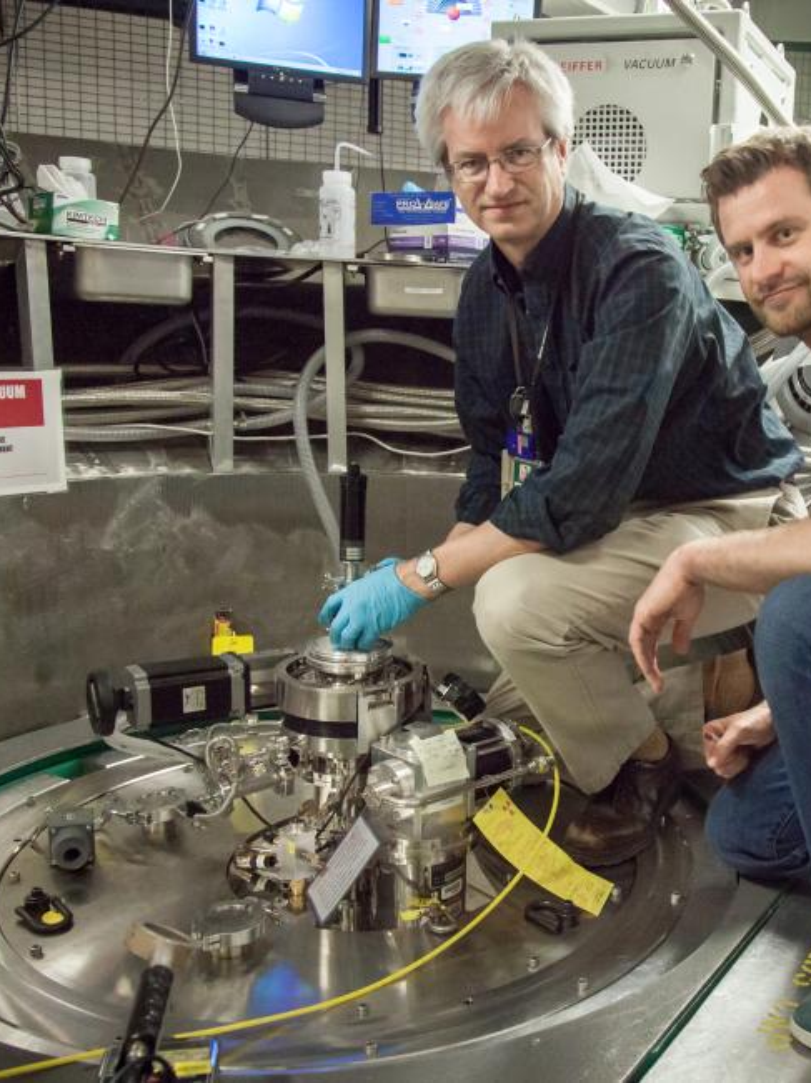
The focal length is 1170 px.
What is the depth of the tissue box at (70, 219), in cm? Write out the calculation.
Opposite edges: (30, 212), (120, 223)
Real size ≈ 18.3 cm
Size in the image = sqrt((120 - 30)^2 + (223 - 212)^2) = 91 px
Distance = focal length * real size / size in the image = 1170 * 18.3 / 91 = 235.3 cm
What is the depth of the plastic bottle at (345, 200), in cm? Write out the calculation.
Opposite edges: (351, 142), (331, 256)
Real size ≈ 26.9 cm
Size in the image = sqrt((351 - 331)^2 + (256 - 142)^2) = 116 px
Distance = focal length * real size / size in the image = 1170 * 26.9 / 116 = 271.3 cm
